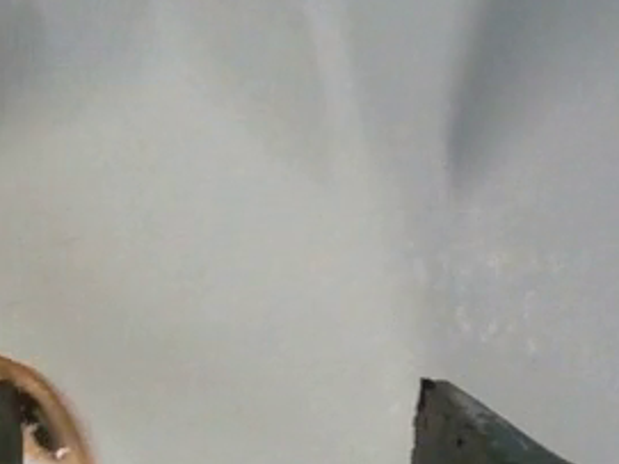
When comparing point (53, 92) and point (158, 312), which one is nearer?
point (53, 92)

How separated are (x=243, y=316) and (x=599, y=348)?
0.063 m

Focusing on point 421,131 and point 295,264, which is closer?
point 421,131

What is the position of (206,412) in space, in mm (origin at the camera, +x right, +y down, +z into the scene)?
(-22, 38, 202)

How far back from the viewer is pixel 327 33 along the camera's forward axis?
145 mm

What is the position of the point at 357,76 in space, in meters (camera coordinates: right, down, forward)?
(0.007, -0.023, 0.149)

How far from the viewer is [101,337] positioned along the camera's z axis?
194 millimetres

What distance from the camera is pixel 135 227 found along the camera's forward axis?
0.174 metres

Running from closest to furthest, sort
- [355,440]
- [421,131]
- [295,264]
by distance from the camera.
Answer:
[421,131] → [295,264] → [355,440]

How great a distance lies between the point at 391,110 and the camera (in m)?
0.151

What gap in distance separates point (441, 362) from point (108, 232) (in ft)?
0.214

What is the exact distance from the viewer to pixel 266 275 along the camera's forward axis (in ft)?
0.577

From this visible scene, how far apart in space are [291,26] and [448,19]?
0.073 feet

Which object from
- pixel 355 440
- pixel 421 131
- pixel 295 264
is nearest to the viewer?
pixel 421 131

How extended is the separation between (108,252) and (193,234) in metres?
0.018

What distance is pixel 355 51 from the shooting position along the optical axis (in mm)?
146

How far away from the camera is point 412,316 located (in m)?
0.176

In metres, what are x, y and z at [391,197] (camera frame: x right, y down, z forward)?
(0.013, -0.005, 0.161)

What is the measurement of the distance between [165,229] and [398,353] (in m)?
0.048

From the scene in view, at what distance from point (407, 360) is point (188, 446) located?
0.058 metres

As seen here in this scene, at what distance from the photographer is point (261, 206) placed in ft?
0.547

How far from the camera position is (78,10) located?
0.149 metres
